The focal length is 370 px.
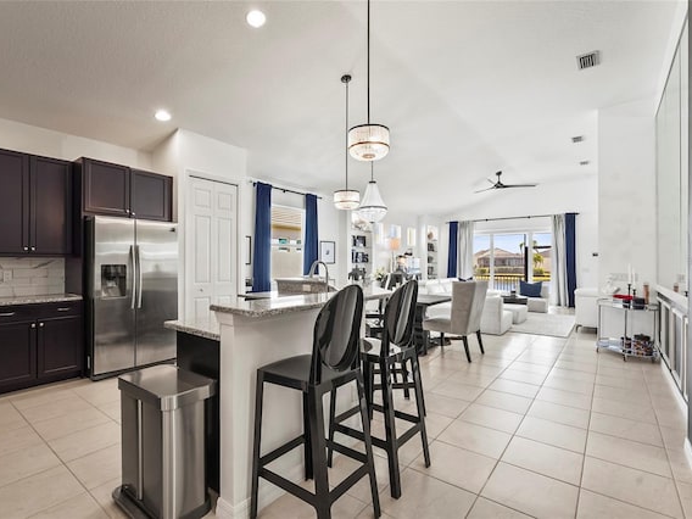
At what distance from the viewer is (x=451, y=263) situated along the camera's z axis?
1191 centimetres

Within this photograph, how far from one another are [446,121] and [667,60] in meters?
2.36

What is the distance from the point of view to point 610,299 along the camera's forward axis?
15.5ft

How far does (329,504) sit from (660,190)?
518cm

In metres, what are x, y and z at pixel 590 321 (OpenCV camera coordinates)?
(3.90, 0.98, 5.95)

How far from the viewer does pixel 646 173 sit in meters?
4.77

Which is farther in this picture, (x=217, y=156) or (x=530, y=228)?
(x=530, y=228)

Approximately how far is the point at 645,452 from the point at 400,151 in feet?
16.7

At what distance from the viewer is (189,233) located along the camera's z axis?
14.7 ft

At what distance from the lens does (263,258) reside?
246 inches

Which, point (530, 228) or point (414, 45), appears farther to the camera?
point (530, 228)

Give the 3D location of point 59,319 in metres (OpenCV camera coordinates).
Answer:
(-2.86, 0.60, 3.61)

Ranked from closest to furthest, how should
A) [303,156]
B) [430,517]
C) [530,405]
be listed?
[430,517]
[530,405]
[303,156]

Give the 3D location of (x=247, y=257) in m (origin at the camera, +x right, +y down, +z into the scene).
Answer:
(-1.68, -0.03, 6.24)

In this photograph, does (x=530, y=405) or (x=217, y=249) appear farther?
(x=217, y=249)

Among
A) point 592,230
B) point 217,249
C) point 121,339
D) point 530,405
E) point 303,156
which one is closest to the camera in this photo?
point 530,405

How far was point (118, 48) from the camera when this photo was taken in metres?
2.98

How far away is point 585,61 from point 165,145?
15.9ft

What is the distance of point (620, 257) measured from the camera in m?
4.90

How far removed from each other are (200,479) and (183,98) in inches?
140

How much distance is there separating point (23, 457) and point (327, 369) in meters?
2.16

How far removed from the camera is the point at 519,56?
12.1 feet

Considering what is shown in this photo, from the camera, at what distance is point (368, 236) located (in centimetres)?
935
